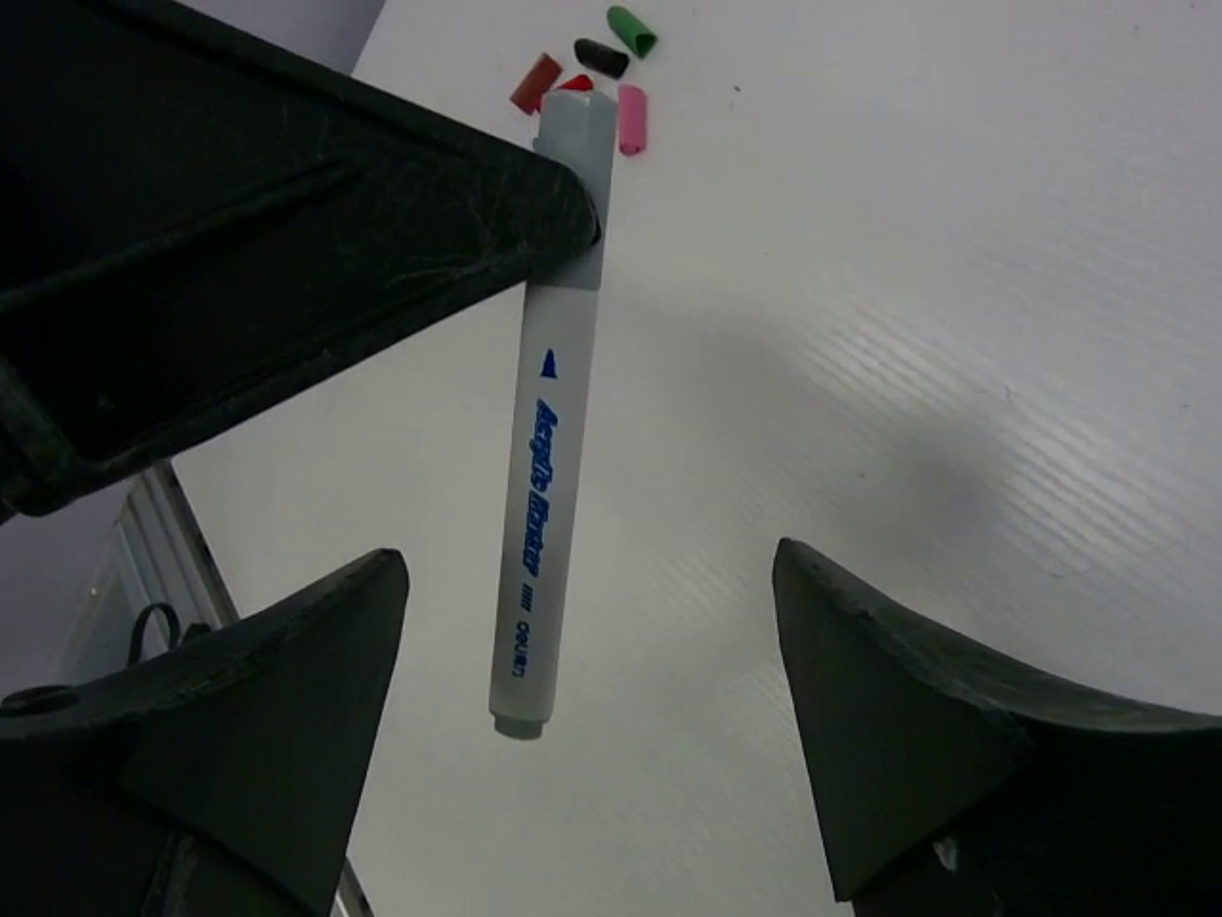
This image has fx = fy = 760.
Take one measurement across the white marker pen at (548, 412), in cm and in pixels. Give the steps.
Actual size ~ 11.5 cm
Edge pixels: (516, 736), (580, 91)
Size in the image = sqrt((580 - 516)**2 + (736 - 91)**2) = 648 px
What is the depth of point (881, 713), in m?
0.089
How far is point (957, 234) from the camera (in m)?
0.252
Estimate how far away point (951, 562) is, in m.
0.238
